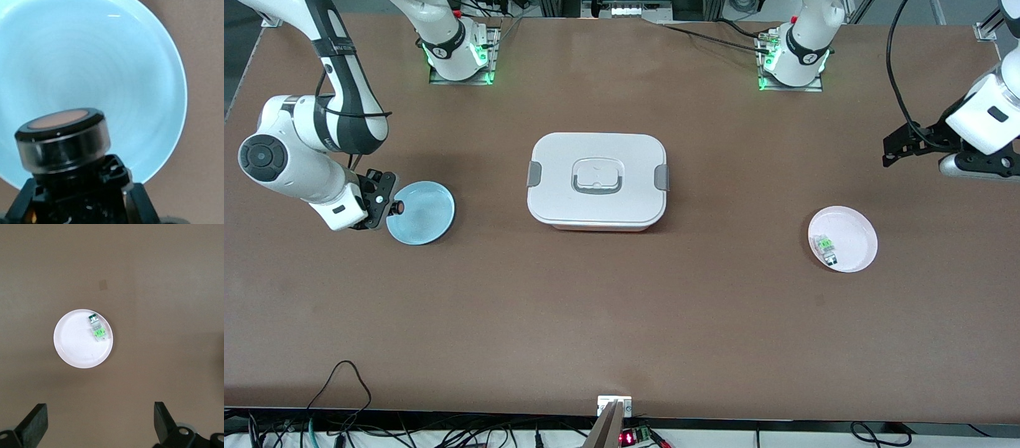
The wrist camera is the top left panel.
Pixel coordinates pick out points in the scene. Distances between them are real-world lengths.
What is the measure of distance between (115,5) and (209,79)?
9.2 cm

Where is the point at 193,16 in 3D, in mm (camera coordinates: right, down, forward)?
(61, -72, 254)

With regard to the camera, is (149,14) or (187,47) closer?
(149,14)

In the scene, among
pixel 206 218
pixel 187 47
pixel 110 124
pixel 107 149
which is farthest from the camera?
pixel 206 218

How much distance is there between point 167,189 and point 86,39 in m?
0.14

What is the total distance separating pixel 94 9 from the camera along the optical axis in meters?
0.25

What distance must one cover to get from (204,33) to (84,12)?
0.301ft

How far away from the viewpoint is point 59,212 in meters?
0.13

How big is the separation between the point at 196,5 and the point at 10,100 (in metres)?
0.17

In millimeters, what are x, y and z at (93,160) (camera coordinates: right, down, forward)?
(-7, 18, 138)

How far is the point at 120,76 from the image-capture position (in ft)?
0.88

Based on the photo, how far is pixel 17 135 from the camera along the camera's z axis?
0.14 m

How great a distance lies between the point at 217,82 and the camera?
0.883 ft

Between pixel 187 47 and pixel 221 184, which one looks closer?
pixel 187 47

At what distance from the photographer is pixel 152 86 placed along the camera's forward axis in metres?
0.27

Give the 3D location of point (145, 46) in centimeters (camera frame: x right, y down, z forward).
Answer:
(2.5, -4.9, 25.7)

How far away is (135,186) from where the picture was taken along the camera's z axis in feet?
0.50

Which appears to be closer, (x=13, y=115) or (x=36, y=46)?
(x=36, y=46)

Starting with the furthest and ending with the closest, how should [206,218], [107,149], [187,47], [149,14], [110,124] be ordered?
[206,218] → [110,124] → [187,47] → [149,14] → [107,149]

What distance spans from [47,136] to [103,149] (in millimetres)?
25

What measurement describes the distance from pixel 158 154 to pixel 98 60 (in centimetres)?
8.7

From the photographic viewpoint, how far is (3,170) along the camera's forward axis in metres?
0.30

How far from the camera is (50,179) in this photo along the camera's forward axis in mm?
135
